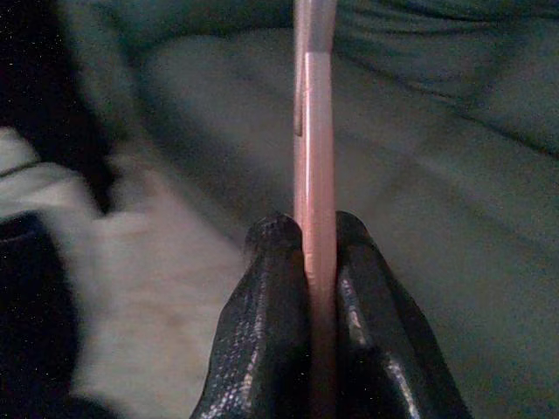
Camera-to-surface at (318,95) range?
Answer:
around 3.1 inches
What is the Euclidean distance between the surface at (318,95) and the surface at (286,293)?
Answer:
around 1.8 inches
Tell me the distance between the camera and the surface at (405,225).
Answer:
around 18.5 inches
